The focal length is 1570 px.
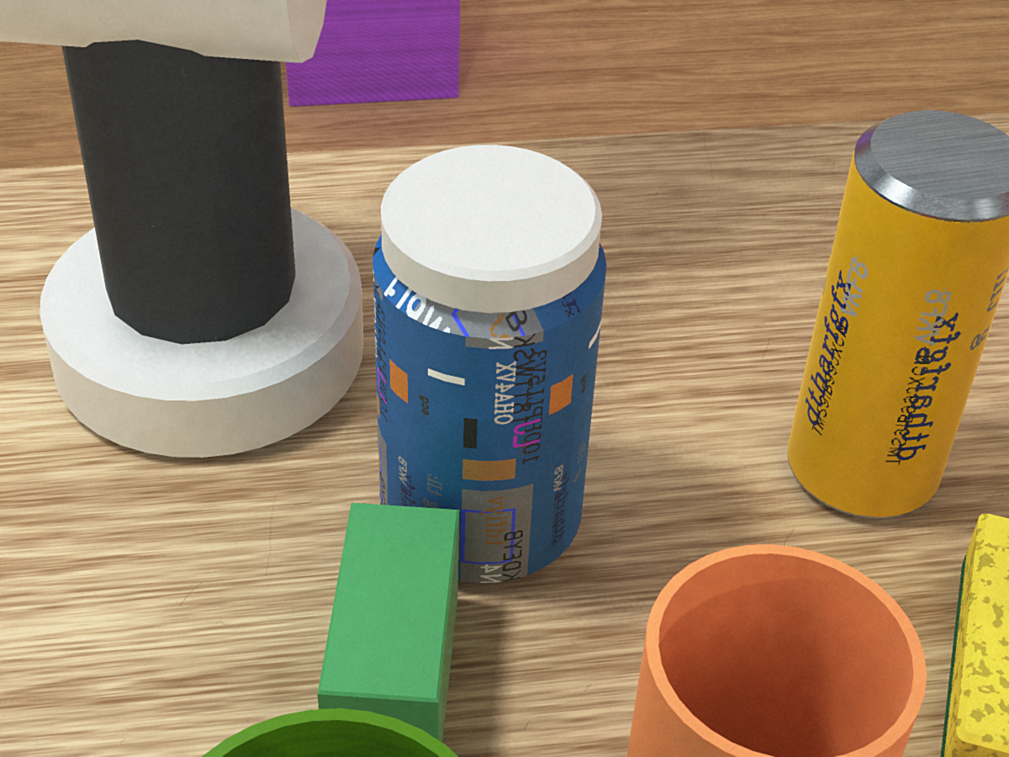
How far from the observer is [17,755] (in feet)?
1.50

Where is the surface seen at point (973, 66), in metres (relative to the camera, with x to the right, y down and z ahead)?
(0.620, -0.412, 2.083)

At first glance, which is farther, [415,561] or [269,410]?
[269,410]

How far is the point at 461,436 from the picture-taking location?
1.499ft

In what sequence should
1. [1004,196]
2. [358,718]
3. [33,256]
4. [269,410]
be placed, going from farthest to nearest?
1. [33,256]
2. [269,410]
3. [1004,196]
4. [358,718]

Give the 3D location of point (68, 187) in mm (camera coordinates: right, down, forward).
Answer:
(-181, -79, 655)

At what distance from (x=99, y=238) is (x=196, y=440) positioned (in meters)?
0.07

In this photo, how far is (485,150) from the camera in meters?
0.46

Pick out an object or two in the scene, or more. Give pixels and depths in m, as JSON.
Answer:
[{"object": "can", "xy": [903, 312], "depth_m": 0.469}]

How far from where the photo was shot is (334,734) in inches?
13.55

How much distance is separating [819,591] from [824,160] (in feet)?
1.08

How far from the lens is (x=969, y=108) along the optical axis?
6.590 ft

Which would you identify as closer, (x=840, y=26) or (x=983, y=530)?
(x=983, y=530)

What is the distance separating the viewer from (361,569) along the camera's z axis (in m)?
0.46

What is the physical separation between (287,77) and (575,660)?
1.54 metres

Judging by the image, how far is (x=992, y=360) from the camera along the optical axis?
596 millimetres

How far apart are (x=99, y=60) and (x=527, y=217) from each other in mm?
137

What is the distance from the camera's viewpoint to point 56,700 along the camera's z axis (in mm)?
470
